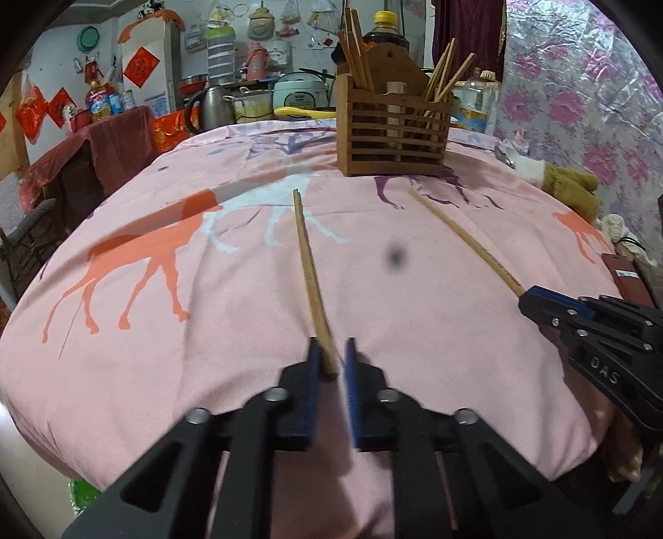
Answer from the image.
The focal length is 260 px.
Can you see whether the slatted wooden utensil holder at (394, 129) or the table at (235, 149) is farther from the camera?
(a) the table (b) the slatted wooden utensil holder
(a)
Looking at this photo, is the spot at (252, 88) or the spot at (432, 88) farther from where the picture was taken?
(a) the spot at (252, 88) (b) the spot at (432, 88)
(a)
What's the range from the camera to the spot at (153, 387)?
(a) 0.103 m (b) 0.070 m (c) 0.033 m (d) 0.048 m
(a)
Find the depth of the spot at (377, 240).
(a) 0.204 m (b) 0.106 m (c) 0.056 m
(a)
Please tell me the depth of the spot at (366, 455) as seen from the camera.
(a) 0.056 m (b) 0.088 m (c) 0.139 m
(b)
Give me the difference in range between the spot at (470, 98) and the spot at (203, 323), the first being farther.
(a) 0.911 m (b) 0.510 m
(b)
